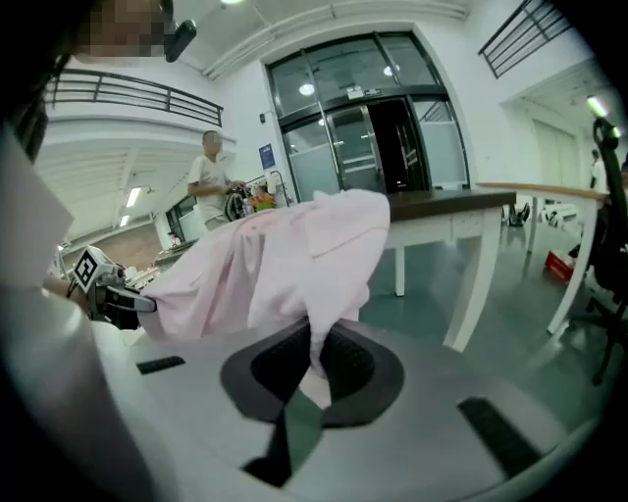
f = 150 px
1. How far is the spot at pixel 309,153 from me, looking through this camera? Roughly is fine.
2.7 m
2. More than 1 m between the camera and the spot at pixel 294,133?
yep
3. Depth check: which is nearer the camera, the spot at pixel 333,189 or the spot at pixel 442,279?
the spot at pixel 442,279
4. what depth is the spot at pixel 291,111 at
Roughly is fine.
2.5 m
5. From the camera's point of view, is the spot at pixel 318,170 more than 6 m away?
nope
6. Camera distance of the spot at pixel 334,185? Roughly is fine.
2.8 m
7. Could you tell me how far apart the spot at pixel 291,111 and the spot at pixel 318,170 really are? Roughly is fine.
1.5 m
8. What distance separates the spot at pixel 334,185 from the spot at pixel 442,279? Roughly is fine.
2.4 m
